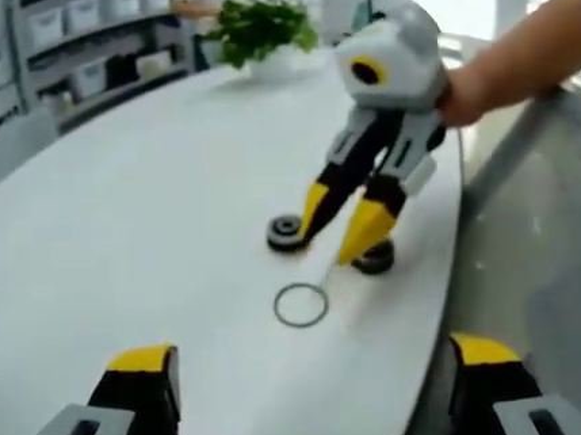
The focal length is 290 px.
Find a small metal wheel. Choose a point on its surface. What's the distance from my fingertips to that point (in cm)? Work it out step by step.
Where the fingertips would meet: at (314, 350), depth ~ 11.6 cm
Small metal wheel: at (375, 260), depth ~ 24.4 cm
Ahead = object depth - fingertip depth = 24.4 - 11.6 = 12.8 cm
Right of the fingertips ~ 5.6 cm
Down from the fingertips ~ -1.9 cm
Straight-line distance = sqrt(ahead**2 + right**2 + down**2) = sqrt(12.8**2 + 5.6**2 + (-1.9)**2) = 14.1 cm
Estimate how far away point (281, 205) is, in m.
0.339
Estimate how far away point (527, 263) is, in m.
0.213
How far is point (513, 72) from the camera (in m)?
0.207
